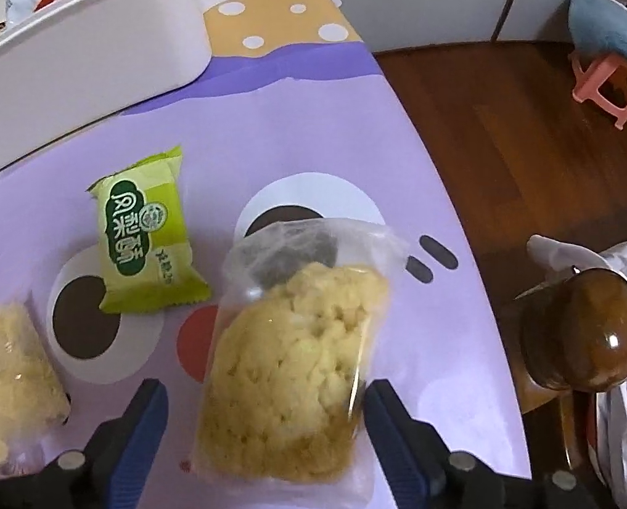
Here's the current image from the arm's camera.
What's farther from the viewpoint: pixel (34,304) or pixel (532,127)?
Pixel (532,127).

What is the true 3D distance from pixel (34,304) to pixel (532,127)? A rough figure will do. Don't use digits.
One hundred twenty-six centimetres.

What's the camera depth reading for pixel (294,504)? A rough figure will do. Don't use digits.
Thirteen centimetres.

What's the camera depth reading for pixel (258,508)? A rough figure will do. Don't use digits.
Thirteen centimetres.

